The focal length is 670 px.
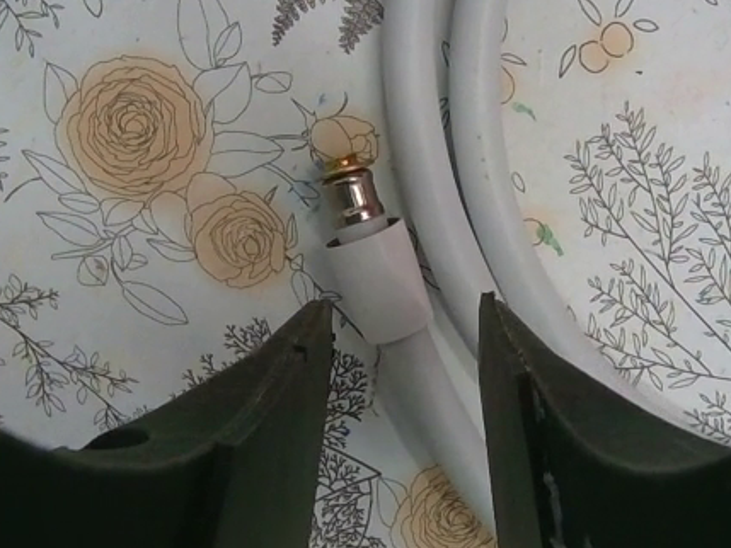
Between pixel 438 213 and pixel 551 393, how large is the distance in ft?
0.30

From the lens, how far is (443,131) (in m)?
0.18

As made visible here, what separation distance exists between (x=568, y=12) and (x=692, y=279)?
0.08 metres

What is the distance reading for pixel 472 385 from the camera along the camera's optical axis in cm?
19.5

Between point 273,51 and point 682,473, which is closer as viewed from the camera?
point 682,473

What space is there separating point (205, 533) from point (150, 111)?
14.6 centimetres

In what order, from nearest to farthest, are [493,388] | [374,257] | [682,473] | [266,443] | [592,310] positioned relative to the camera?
[682,473] < [266,443] < [493,388] < [374,257] < [592,310]

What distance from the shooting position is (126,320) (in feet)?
0.64

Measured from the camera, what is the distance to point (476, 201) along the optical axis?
17.9 cm

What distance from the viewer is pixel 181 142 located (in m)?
0.18

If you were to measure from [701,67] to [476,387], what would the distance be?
111 mm

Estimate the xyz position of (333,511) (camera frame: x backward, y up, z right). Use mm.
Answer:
(-203, -70, -9)

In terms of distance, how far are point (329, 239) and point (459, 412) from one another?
0.06 meters

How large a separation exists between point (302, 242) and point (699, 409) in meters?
0.13

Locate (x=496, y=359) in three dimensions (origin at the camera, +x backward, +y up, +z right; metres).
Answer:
(-0.113, -0.014, 0.022)

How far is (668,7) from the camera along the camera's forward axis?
0.17 metres

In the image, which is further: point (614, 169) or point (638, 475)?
point (614, 169)

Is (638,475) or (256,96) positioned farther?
(256,96)

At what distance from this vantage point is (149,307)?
0.634 feet

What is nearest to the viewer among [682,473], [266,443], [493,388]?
[682,473]

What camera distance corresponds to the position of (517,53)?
0.584 ft

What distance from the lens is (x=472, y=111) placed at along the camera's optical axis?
0.569ft

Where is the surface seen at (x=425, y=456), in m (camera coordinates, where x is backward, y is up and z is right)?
(-0.199, -0.053, 0.018)
